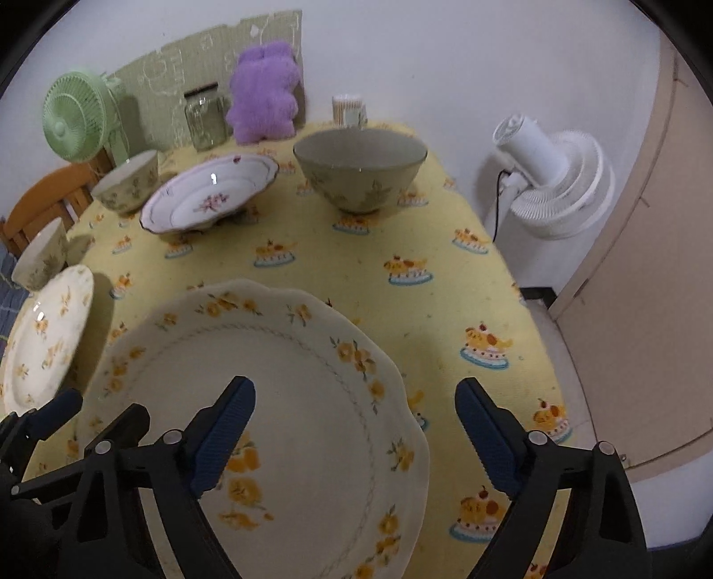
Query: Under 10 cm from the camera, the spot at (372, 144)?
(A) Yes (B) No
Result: B
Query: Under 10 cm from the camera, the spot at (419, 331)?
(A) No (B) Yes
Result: A
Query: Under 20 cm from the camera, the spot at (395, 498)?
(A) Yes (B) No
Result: A
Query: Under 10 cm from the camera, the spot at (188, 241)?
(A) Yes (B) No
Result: B
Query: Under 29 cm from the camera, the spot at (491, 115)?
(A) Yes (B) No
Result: B
